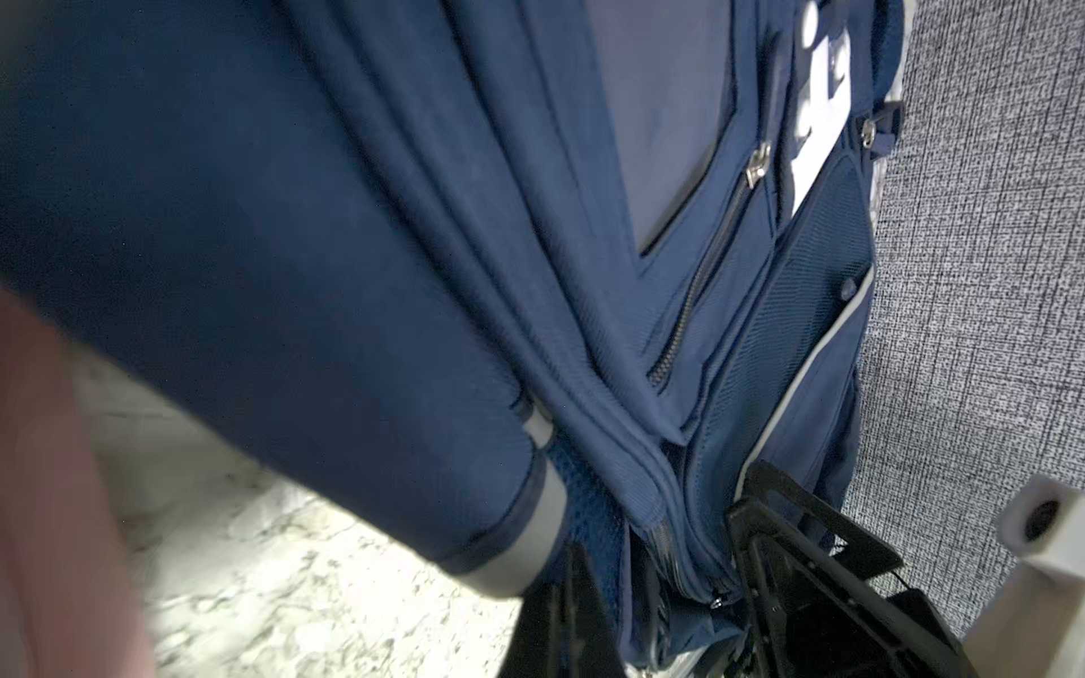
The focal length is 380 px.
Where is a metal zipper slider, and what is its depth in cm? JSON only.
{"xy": [759, 161], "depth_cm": 13.5}
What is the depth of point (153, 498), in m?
0.082
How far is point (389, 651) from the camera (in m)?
0.127
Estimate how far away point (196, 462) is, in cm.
8.5
